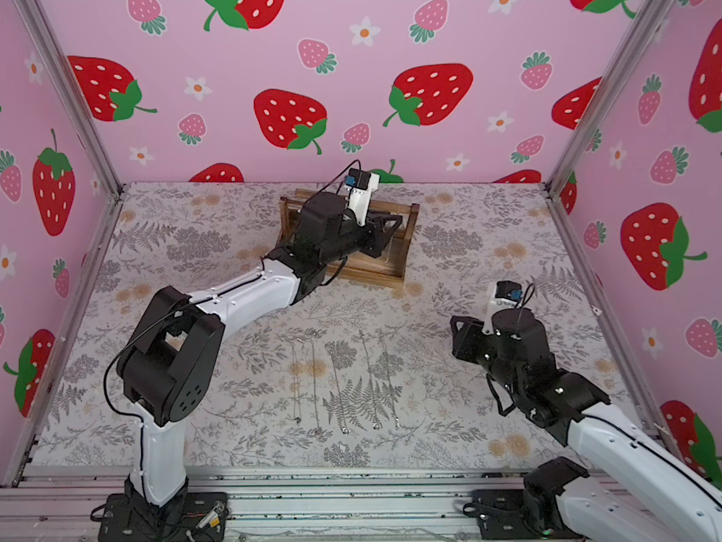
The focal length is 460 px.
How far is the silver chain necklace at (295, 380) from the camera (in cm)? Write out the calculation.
Opposite edges: (295, 338), (295, 422)
Real size ≈ 16.4 cm
Apparent size = 422 − 338 = 84 px
Depth = focal length × real size / apparent size = 460 × 16.4 / 84 = 89.8 cm
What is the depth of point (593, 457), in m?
0.548
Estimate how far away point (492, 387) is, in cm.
74.1
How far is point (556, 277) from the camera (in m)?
1.060
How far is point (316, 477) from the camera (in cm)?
81.8
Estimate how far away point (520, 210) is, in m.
1.196
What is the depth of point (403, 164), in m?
1.235
